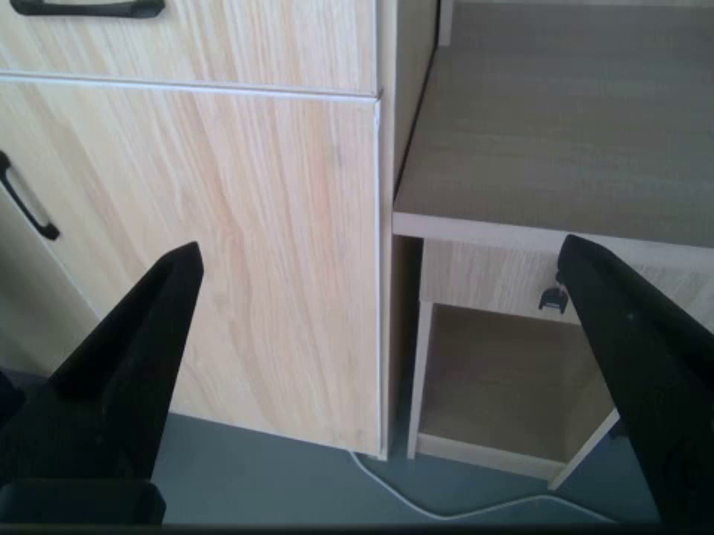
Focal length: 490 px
Point to a cabinet. Don't guess: give 'None' if it isn't shown.
Answer:
(244, 223)
Tell me the distance from the viewpoint to the surface at (676, 138).
Answer:
483 millimeters
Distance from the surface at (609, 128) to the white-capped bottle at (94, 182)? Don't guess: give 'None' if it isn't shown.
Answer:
None
how about the surface at (69, 179), is it farther than 290 millimeters from the camera
(yes/no)
Answer:
Yes
